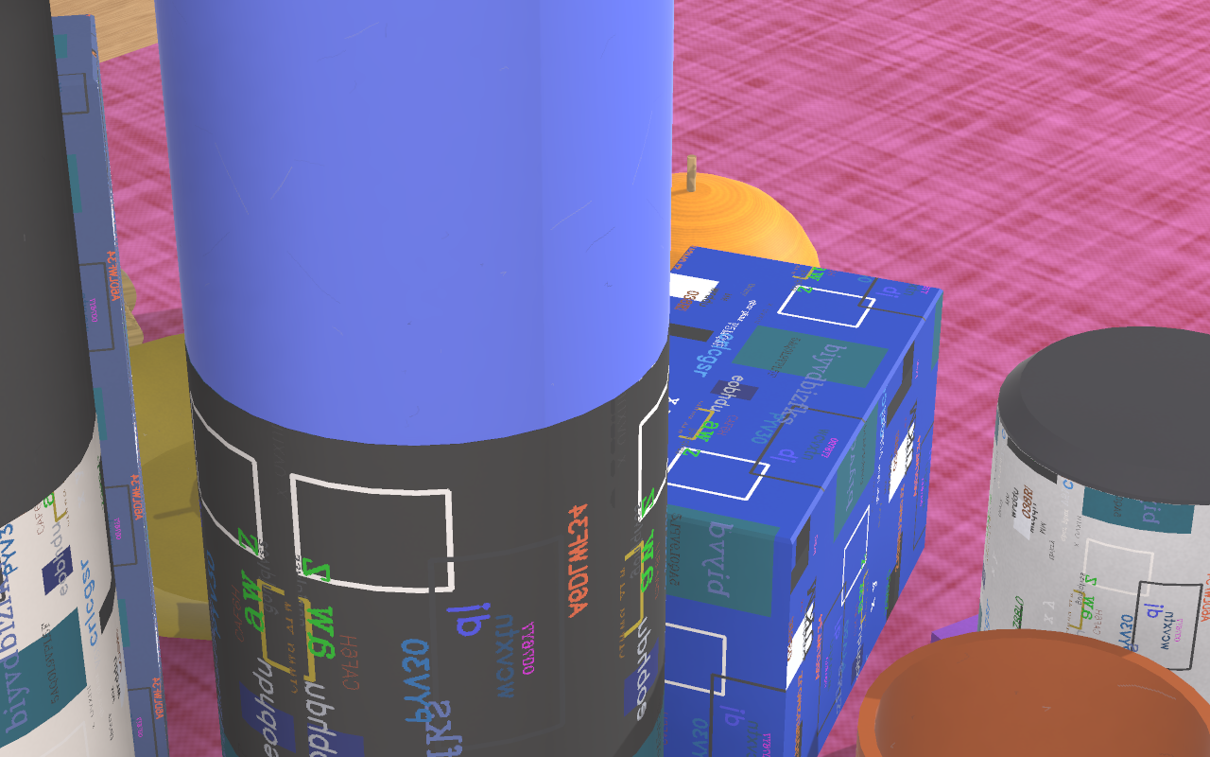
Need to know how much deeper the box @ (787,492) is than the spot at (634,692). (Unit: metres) 0.079 meters
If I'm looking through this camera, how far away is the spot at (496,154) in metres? 0.406 meters
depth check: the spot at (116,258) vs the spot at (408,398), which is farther the spot at (116,258)
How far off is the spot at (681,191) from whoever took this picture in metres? 0.710 meters
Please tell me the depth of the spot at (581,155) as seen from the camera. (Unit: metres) 0.414 meters
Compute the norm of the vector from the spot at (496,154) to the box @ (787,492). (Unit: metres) 0.175 meters
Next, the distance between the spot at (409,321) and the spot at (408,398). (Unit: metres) 0.015 meters
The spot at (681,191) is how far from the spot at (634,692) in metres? 0.255 meters
